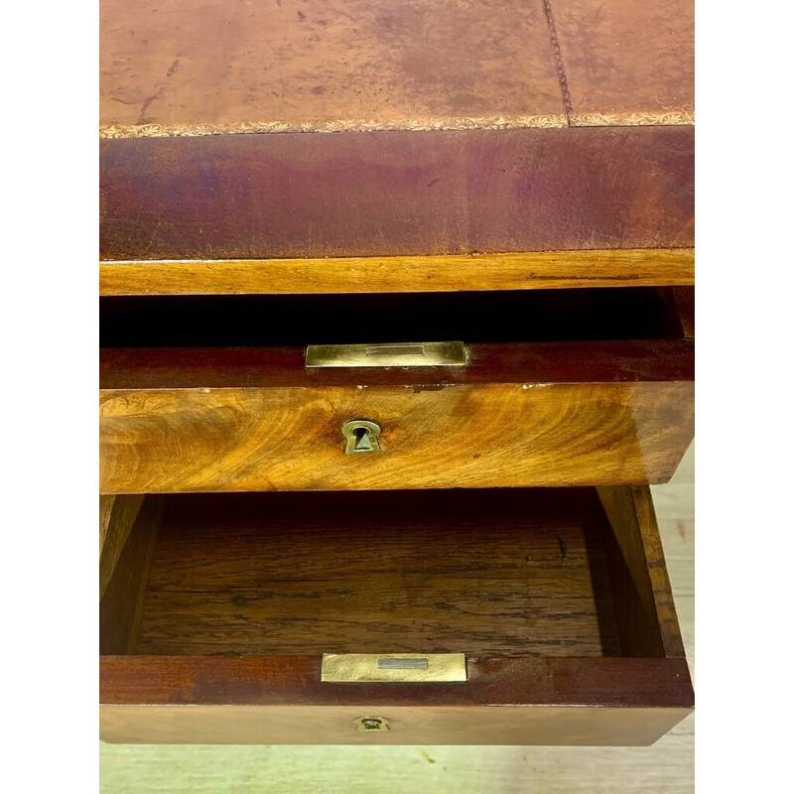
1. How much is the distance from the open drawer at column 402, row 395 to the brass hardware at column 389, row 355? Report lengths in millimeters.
19 mm
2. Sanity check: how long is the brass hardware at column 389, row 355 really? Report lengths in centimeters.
7.4 cm
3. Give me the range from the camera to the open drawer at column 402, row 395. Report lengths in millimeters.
604 mm
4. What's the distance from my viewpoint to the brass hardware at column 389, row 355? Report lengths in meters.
0.606 m
